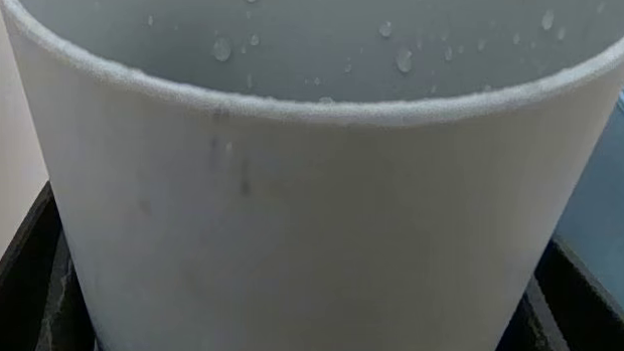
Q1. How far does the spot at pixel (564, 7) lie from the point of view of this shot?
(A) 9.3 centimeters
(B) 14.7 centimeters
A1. (A) 9.3 centimeters

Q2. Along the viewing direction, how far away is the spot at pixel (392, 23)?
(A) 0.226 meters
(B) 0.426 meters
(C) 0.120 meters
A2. (C) 0.120 meters

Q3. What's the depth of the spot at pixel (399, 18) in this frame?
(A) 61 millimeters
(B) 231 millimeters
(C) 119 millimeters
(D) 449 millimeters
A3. (C) 119 millimeters

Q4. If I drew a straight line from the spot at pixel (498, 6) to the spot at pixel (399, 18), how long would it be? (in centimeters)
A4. 1.9 centimeters

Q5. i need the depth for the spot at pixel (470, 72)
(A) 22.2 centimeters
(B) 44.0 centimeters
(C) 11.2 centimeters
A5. (C) 11.2 centimeters

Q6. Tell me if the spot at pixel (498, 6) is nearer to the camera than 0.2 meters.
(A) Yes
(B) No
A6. (A) Yes

